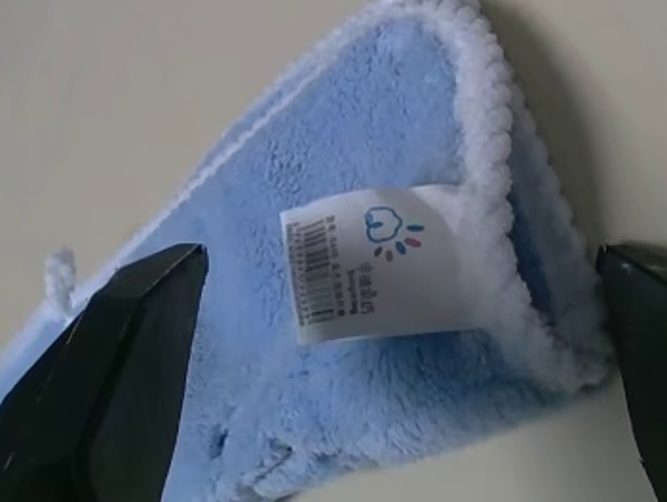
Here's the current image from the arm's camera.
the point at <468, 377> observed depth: 11 centimeters.
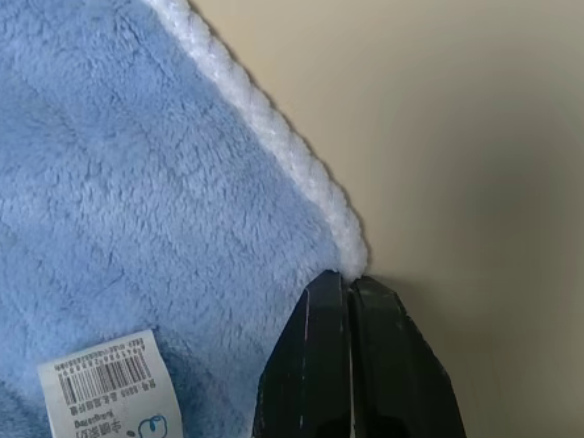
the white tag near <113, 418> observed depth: 11 centimeters.
